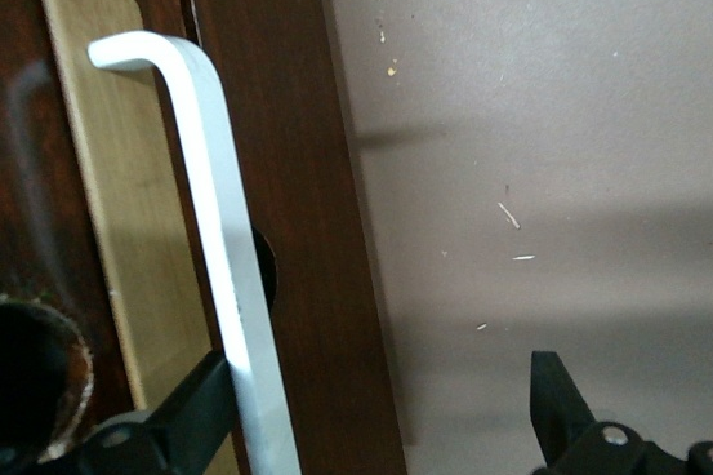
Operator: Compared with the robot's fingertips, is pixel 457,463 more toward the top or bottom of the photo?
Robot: Bottom.
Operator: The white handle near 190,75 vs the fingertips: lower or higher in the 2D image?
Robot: Higher.
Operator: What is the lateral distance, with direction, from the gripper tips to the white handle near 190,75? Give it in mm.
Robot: 50 mm left.
